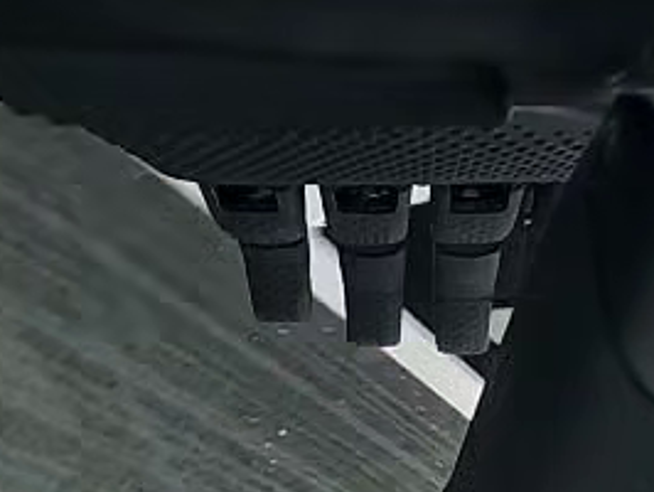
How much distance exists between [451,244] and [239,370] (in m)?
0.638

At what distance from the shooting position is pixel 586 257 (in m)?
0.060

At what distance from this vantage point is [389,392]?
892 millimetres

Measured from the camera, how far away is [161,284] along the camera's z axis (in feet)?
2.400

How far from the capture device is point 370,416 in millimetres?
868

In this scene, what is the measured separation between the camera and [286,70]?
6.7 centimetres

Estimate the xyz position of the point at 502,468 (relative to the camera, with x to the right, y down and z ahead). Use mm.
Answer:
(17, 21, 68)

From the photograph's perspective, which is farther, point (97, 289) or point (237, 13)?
point (97, 289)

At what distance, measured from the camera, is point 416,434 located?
0.910 metres

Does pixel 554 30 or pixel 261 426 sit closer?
pixel 554 30

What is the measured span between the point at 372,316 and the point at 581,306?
13.5cm

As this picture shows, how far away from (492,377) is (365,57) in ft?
0.107

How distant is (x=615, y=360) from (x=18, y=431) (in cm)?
66.3

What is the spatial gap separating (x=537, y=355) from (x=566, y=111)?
0.033m

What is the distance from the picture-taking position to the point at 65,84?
7.1cm

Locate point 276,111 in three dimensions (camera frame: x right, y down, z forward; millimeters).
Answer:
(-4, -12, 74)

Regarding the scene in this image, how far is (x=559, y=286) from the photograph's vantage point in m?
0.062

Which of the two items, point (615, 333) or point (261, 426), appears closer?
point (615, 333)

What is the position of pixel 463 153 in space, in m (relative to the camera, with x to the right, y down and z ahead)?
(0.017, -0.012, 0.096)

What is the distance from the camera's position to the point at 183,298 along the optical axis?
2.444 ft
